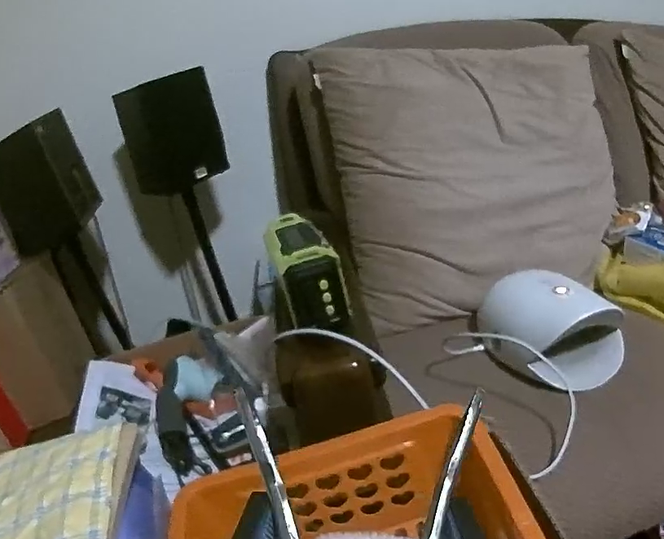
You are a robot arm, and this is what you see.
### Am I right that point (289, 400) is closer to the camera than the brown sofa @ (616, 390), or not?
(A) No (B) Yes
B

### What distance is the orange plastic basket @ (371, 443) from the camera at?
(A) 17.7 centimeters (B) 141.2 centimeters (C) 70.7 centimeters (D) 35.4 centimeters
D

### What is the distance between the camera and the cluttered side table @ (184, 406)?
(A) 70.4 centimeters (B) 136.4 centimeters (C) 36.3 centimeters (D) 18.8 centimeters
A

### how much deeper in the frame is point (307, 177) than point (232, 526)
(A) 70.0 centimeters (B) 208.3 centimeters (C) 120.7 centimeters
A

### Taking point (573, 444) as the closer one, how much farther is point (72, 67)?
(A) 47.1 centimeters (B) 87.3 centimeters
A

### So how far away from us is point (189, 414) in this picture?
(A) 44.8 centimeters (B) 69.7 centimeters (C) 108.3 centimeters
B

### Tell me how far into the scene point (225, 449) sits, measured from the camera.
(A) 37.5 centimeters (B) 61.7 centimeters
B

